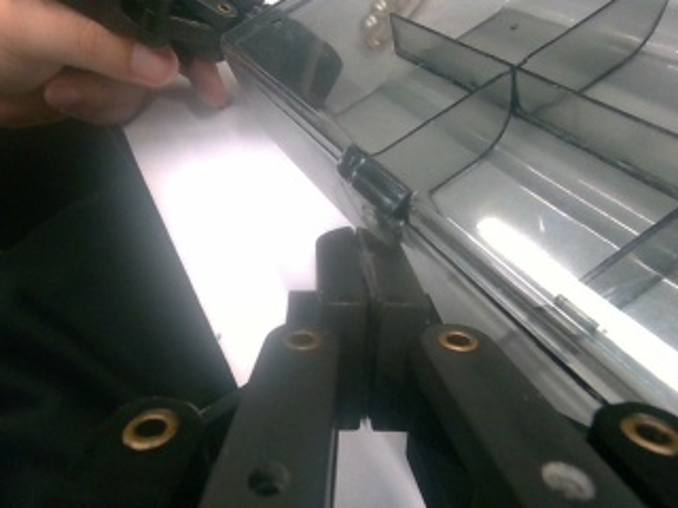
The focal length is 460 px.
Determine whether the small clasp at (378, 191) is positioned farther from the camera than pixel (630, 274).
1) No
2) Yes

1) No

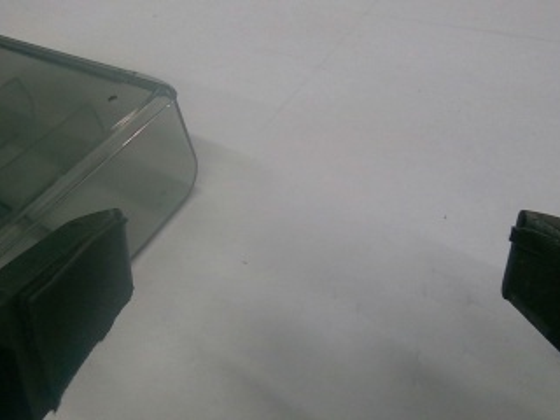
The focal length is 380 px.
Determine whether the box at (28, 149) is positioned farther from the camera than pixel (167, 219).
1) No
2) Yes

2) Yes

